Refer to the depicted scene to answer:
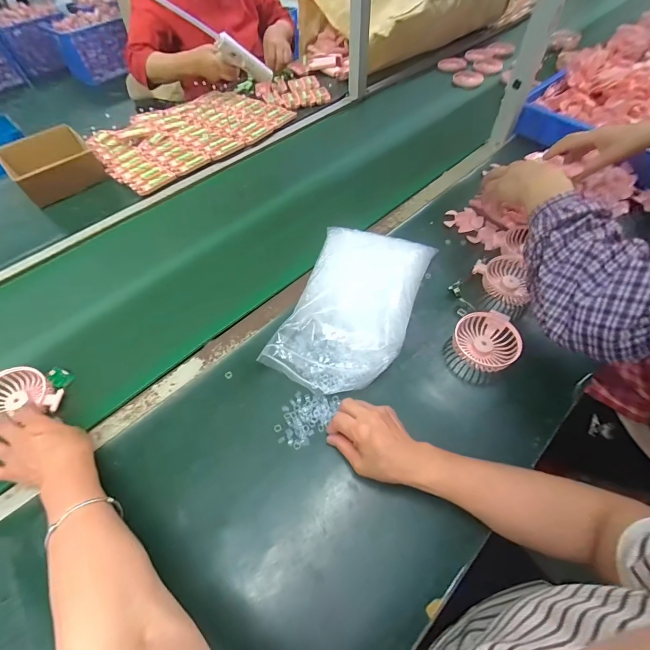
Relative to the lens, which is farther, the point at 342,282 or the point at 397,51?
the point at 397,51

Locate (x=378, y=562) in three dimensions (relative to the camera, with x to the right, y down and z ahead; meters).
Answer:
(0.059, 0.259, 0.351)

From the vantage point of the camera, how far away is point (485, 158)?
30.25 inches

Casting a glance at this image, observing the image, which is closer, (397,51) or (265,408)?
(265,408)

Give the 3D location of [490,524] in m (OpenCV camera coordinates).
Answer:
(0.178, 0.214, 0.345)

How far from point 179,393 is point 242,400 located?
0.311ft

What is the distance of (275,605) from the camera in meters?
0.333

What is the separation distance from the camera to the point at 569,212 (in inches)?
15.50

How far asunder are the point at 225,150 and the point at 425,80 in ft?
2.434

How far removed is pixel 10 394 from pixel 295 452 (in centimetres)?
42.6

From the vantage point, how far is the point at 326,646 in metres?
0.316

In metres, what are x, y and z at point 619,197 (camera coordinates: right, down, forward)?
(0.620, -0.269, 0.680)

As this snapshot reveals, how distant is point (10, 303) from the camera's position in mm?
596

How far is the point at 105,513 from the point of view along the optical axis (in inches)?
12.79

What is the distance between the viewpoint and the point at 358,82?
96.4cm

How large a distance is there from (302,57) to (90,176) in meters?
0.921

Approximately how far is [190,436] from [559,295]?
20.01 inches

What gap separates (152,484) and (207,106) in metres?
1.075

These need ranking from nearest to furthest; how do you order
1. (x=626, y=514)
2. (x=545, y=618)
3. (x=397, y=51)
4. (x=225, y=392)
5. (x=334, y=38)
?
(x=545, y=618), (x=626, y=514), (x=225, y=392), (x=397, y=51), (x=334, y=38)

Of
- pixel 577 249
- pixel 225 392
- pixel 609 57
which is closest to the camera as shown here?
pixel 577 249

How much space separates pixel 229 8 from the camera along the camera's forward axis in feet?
3.605

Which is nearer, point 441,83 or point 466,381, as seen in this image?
point 466,381

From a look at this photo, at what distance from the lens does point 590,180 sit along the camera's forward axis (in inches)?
27.20
